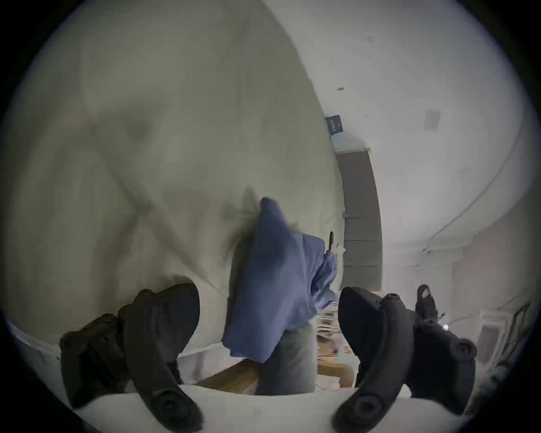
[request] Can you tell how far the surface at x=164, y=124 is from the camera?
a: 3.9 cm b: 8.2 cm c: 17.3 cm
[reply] b
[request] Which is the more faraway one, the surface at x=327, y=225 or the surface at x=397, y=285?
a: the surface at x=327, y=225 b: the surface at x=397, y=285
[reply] b
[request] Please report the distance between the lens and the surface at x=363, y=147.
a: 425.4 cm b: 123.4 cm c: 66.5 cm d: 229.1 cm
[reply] b
